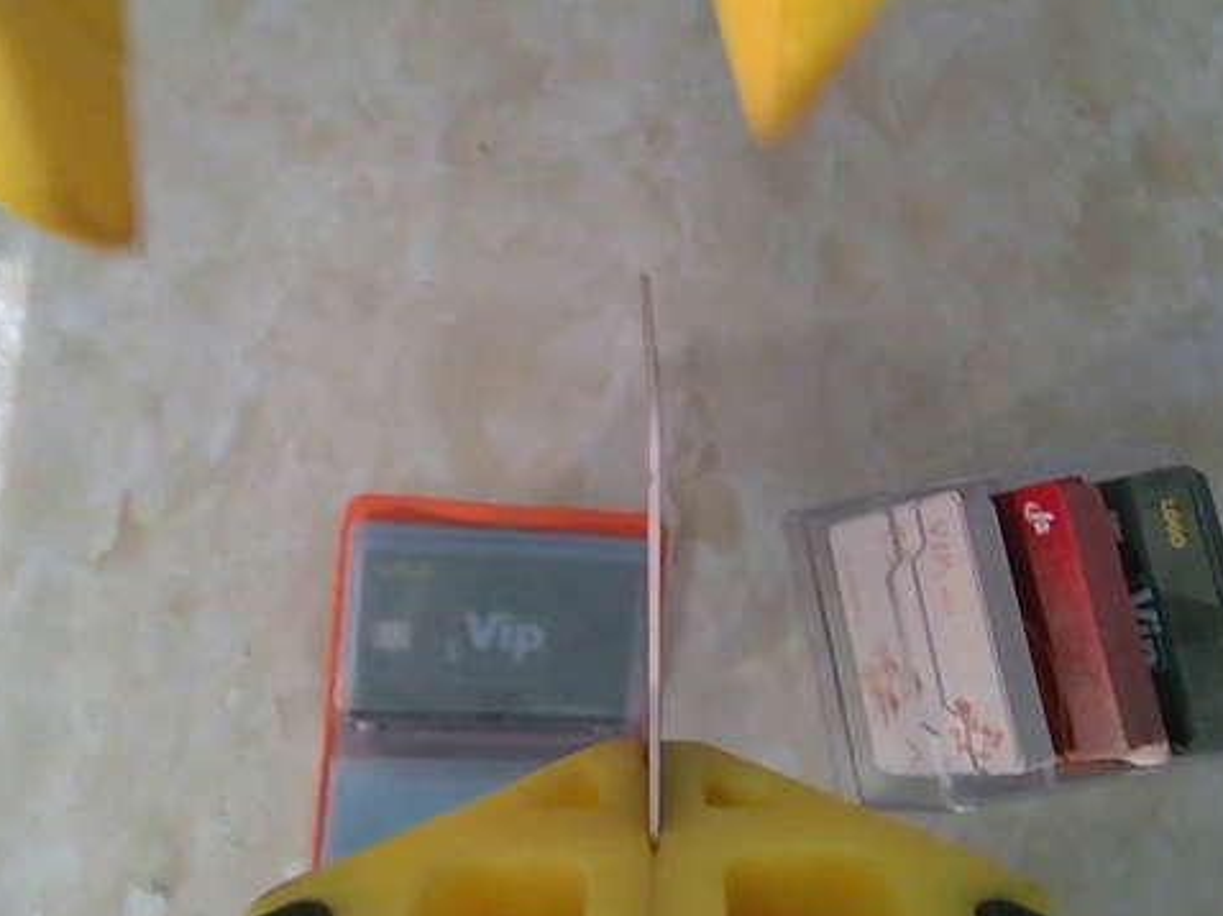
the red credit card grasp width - 3.2 centimeters.
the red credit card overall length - 8.6 centimeters.
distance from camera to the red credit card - 31.3 centimeters.
